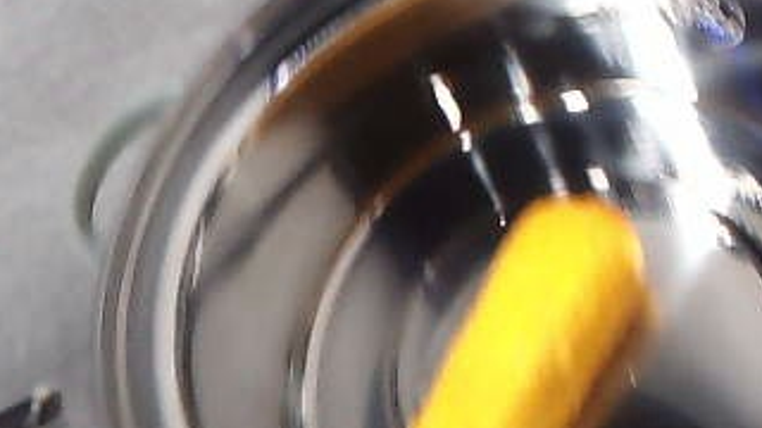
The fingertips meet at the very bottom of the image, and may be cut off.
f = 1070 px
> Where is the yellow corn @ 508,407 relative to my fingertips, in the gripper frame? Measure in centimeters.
right: 1.7cm, down: 8.6cm, forward: 14.3cm
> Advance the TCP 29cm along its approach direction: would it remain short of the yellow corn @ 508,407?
nope
